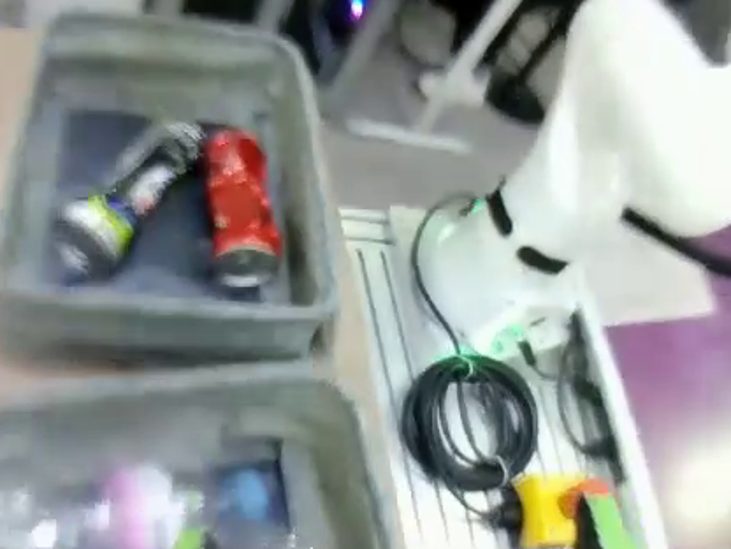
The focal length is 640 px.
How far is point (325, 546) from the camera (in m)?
0.388
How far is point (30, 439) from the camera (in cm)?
31.5
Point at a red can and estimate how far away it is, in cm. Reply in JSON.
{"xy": [246, 234], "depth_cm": 44.1}
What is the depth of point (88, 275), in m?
0.424
